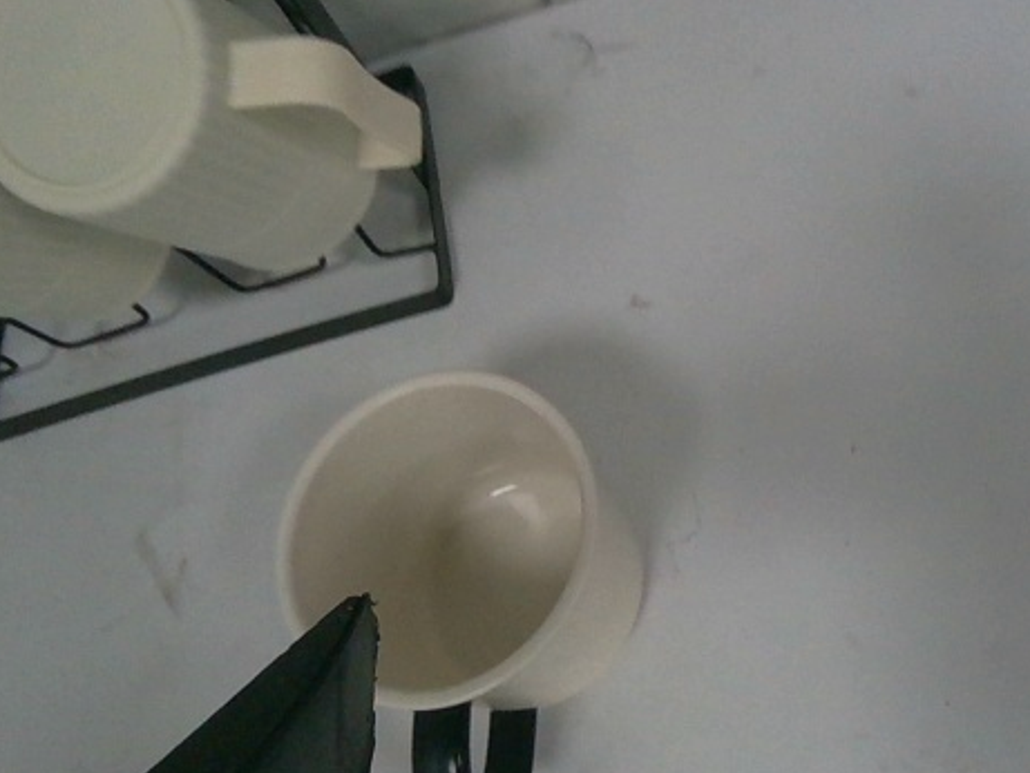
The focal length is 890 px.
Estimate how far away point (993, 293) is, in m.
0.334
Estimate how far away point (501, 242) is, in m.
0.386
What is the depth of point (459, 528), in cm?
33.5
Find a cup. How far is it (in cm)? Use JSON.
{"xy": [447, 501], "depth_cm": 33.2}
